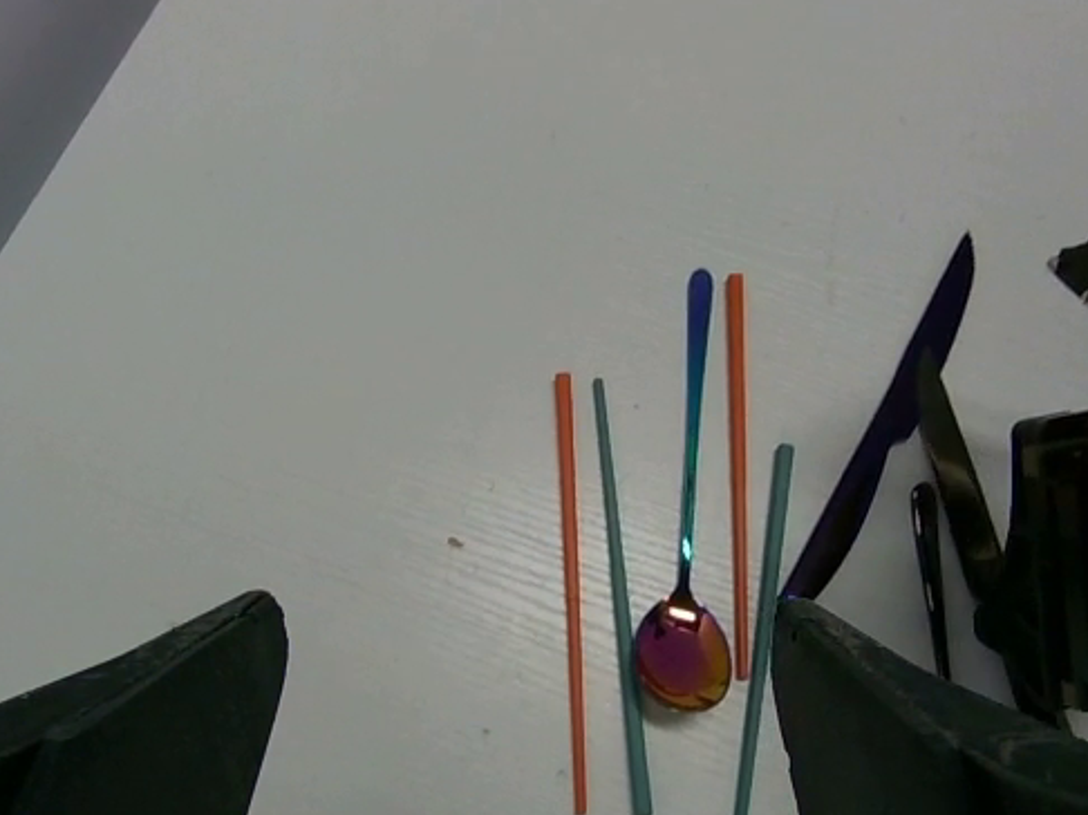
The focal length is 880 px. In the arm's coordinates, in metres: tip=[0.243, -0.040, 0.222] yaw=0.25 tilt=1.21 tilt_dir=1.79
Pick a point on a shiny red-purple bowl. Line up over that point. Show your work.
Shiny red-purple bowl: pixel (681, 652)
Going straight down, the gripper lands at: (504, 724)
Error right in the image: about 0.068 m
Error up in the image: about 0.027 m
Image right, in the arm's axes = (cos(yaw), sin(yaw)) = (cos(0.25), sin(0.25)) = (0.969, 0.247)
Image up, in the arm's axes = (-sin(yaw), cos(yaw)) = (-0.247, 0.969)
Move = error right * image right + error up * image up = 0.068 * (0.969, 0.247) + 0.027 * (-0.247, 0.969) = (0.059, 0.043) m
Goal = tip + move = (0.243, -0.040) + (0.059, 0.043) = (0.302, 0.003) m
Length of the move = sqrt(0.059^2 + 0.043^2) = 0.073 m
Lined up to begin with (within 0.02 m)? 0.073 >= 0.02, so no
